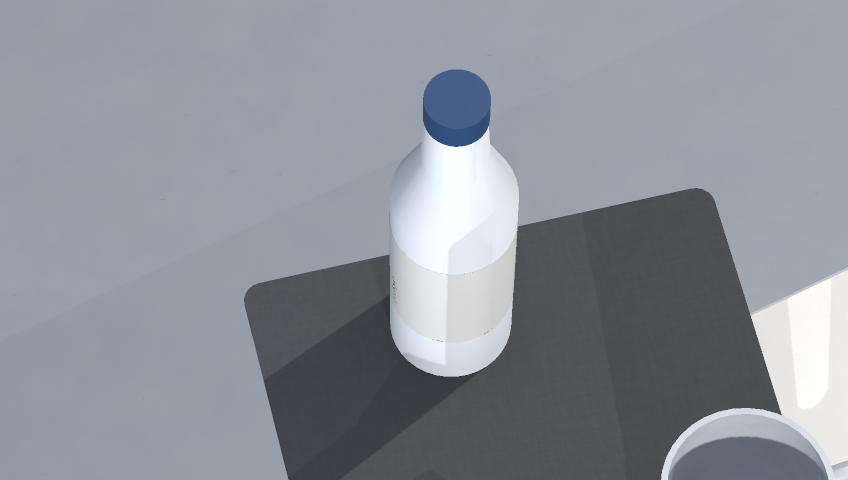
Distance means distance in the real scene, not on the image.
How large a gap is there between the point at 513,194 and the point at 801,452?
0.179 metres

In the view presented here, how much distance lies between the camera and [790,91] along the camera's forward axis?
2696 mm

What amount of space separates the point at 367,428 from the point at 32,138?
80.6cm

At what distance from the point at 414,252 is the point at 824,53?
936 millimetres

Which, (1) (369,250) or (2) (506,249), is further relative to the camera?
(1) (369,250)

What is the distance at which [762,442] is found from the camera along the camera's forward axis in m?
1.838

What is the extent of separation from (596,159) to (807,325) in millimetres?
732

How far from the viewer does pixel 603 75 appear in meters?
2.701

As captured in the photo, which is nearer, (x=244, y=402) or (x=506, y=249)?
(x=506, y=249)

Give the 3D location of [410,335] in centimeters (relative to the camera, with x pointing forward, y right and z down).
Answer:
(191.1, -0.7, 4.6)

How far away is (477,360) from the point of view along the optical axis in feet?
6.318

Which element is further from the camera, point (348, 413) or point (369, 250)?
point (369, 250)

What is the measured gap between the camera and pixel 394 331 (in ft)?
6.343

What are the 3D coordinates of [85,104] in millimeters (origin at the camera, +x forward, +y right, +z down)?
(2688, -231, -92)

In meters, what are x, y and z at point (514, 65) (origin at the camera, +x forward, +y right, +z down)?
(2.704, 0.062, -0.120)

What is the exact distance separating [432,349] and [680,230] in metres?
0.150

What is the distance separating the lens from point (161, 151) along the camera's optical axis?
2.673 meters

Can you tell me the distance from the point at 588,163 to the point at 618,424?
2.490 ft

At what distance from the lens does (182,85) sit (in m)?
2.695

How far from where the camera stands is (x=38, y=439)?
257.8 cm

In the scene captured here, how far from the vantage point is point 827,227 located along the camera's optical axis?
265.0cm
